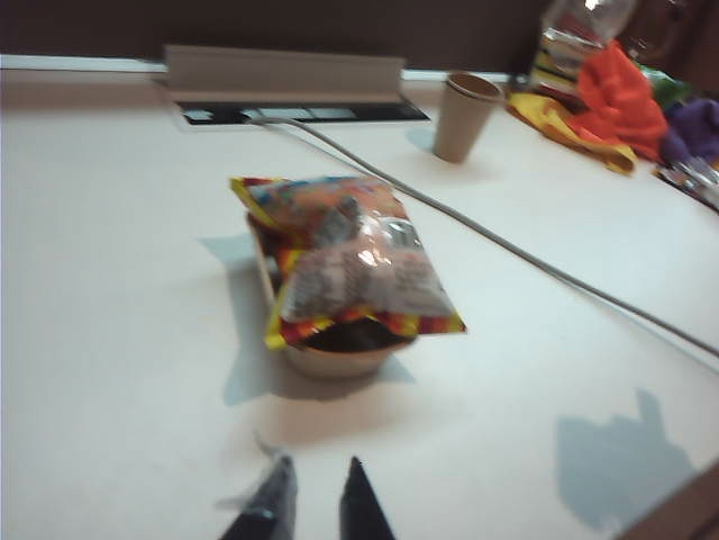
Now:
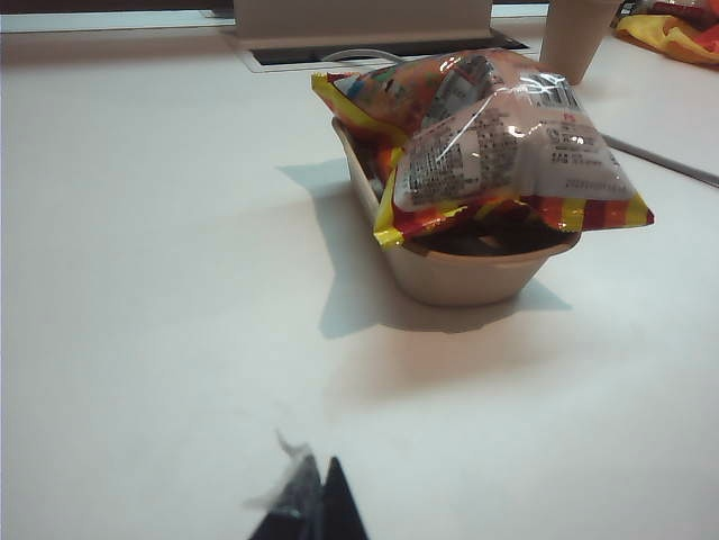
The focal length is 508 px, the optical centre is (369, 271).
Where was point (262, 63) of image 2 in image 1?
[191, 122]
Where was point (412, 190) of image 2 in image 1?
[294, 308]
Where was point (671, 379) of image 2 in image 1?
[474, 438]
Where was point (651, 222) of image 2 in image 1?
[464, 330]
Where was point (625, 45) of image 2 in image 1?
[512, 119]
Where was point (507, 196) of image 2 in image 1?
[364, 312]
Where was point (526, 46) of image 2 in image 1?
[427, 117]
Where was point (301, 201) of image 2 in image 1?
[216, 275]
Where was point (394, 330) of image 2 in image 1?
[280, 398]
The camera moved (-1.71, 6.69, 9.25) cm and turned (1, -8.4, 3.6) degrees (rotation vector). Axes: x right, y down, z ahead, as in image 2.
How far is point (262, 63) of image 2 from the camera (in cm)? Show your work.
Match in image 1: (191, 122)
Lens distortion: small
With the camera's turn undone = (191, 122) rotated by (-1, 8.4, -3.6) degrees = (263, 146)
Shift in y = 146 - 63 = 83 px
Pixels from centre = 146 - 271 = -125 px
Depth = (focal length · move down - pixels from centre · move ahead) / shift = (508 · 6.69 - (-125) · 9.25) / 83 = (3398.52 - (-1156.25)) / 83 = 4554.77 / 83 = 54.9 cm
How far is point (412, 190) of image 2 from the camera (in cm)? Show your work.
Match in image 1: (294, 308)
Lens distortion: small
With the camera's turn undone = (294, 308) rotated by (-1, 8.4, -3.6) degrees = (372, 319)
Shift in y = 319 - 190 = 129 px
Pixels from centre = 319 - 271 = 48 px
Depth = (focal length · move down - pixels from centre · move ahead) / shift = (508 · 6.69 - 48 · 9.25) / 129 = (3398.52 - 444) / 129 = 2954.52 / 129 = 22.9 cm
